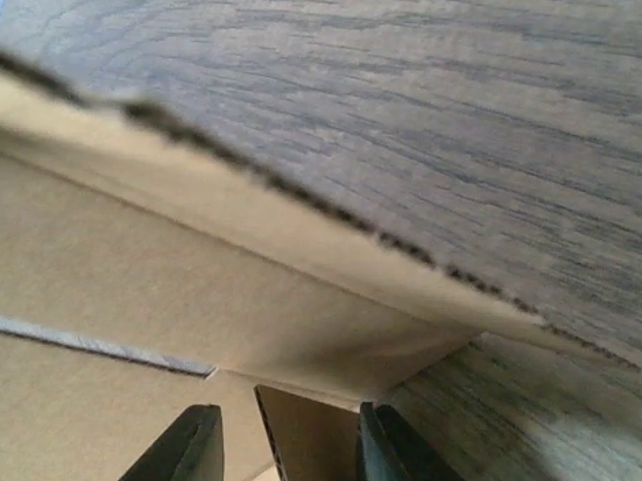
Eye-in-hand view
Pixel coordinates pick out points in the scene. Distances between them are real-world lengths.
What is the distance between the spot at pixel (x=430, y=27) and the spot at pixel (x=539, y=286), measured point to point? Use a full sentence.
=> Measured point to point, the spot at pixel (x=430, y=27) and the spot at pixel (x=539, y=286) are 7.1 centimetres apart.
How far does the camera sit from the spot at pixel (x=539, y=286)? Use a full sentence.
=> Looking through the camera, the spot at pixel (x=539, y=286) is about 10.3 centimetres away.
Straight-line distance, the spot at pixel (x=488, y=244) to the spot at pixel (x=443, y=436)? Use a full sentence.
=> From the spot at pixel (x=488, y=244) to the spot at pixel (x=443, y=436) it is 4.0 centimetres.
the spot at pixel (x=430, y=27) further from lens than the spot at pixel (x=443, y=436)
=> yes
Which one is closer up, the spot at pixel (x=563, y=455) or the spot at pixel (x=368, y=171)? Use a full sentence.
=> In the comparison between the spot at pixel (x=563, y=455) and the spot at pixel (x=368, y=171), the closer to the camera is the spot at pixel (x=563, y=455).
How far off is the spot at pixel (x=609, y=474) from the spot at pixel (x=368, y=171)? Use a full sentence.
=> The direct distance between the spot at pixel (x=368, y=171) and the spot at pixel (x=609, y=474) works out to 8.2 centimetres.
